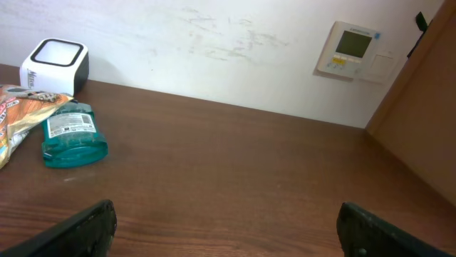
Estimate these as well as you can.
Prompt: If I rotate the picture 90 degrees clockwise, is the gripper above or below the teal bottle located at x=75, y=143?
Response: Below

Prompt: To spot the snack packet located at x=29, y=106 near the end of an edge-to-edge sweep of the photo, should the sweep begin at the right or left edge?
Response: Right

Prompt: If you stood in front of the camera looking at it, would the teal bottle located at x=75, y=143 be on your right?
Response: Yes

